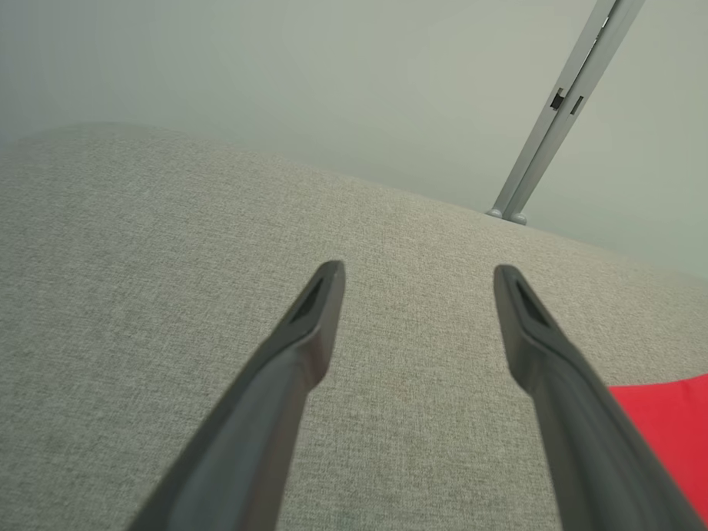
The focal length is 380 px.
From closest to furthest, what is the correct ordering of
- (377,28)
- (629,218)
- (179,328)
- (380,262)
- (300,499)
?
(300,499) → (179,328) → (380,262) → (377,28) → (629,218)

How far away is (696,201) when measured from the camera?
0.715m

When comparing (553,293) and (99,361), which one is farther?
(553,293)

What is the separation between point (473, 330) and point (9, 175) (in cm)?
34.8

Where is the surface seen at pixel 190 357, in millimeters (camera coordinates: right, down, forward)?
(-83, 48, 207)

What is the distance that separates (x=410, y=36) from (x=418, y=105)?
108mm

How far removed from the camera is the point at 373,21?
0.563 metres

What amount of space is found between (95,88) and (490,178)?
2.275 ft

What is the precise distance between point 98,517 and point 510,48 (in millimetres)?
708

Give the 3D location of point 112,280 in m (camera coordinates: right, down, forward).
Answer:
(-0.137, 0.009, 0.234)

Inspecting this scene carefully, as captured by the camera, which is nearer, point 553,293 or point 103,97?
point 553,293

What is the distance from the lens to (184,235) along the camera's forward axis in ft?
0.905

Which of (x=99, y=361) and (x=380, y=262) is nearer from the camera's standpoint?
(x=99, y=361)

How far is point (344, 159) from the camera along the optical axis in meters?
0.706

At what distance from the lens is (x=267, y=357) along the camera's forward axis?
3.19 inches

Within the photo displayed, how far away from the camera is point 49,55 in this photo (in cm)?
60.1

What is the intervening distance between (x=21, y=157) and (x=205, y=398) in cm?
25.9

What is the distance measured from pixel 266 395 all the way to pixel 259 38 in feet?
2.101

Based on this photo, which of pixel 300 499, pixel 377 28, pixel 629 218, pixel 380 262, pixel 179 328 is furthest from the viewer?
pixel 629 218

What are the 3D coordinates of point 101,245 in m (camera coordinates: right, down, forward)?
(-0.156, -0.012, 0.253)

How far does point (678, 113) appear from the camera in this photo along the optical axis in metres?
0.605

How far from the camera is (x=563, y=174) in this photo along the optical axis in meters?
0.695

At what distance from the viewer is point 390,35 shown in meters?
0.574
